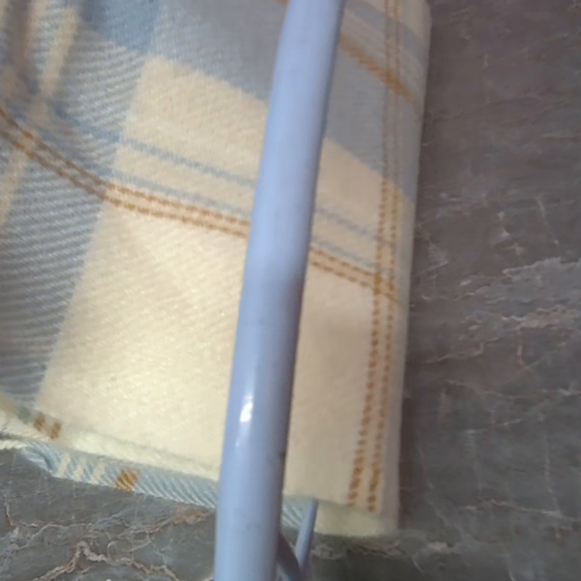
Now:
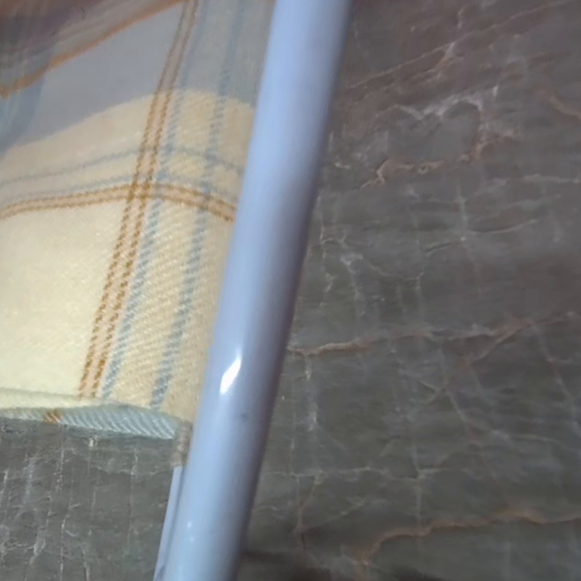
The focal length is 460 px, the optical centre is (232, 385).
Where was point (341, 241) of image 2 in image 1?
hidden
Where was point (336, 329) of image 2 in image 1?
hidden
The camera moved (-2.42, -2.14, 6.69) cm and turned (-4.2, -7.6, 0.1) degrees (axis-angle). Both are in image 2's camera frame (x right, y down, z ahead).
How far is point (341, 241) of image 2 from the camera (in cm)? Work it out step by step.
In image 1: hidden, so can't triangulate
Estimated depth ≈ 15.9 cm
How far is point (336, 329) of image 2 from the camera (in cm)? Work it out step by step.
In image 1: hidden, so can't triangulate
Estimated depth ≈ 14.6 cm
